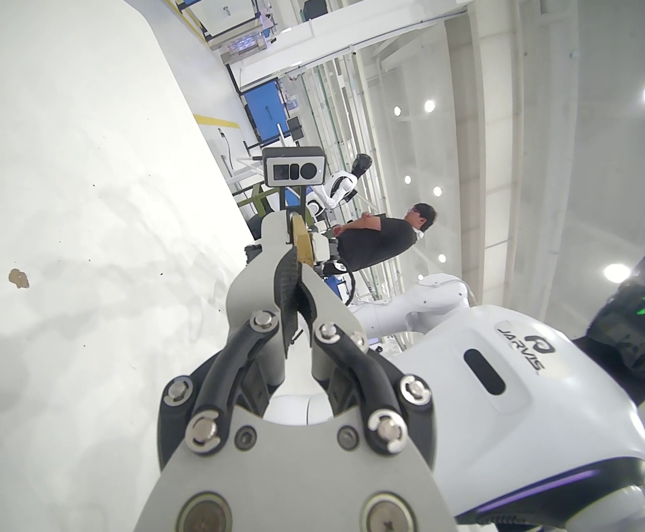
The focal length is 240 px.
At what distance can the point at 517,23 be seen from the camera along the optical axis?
2356 mm

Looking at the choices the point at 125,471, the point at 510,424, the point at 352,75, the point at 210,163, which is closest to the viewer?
the point at 125,471

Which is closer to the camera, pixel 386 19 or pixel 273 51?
pixel 386 19

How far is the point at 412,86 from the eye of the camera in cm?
411.0

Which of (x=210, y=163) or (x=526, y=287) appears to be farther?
(x=526, y=287)

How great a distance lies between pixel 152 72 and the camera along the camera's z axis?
0.431 m

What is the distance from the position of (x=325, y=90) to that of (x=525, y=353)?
20.337ft

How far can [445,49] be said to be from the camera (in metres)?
3.236

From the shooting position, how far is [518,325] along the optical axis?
1.091ft

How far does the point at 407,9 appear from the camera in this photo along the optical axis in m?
2.976

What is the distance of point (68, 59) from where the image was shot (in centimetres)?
23.5

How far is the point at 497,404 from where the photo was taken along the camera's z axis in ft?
0.902

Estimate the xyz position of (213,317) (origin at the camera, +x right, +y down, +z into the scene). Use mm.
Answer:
(-145, 77, 380)

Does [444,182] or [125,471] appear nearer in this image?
[125,471]

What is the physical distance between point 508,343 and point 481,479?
0.167m

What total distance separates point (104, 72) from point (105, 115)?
0.081 metres

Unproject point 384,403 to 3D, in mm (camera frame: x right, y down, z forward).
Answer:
(22, 37, 65)

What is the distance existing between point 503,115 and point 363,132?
2.871m

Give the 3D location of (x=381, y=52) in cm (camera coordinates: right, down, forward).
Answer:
(147.3, -416.5, 439.7)

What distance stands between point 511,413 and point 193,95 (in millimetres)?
3538

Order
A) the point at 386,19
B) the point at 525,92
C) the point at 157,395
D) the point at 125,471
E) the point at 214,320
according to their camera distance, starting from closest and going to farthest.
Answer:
the point at 125,471 < the point at 157,395 < the point at 214,320 < the point at 525,92 < the point at 386,19

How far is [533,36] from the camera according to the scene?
228.2 centimetres

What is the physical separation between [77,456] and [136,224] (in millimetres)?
230
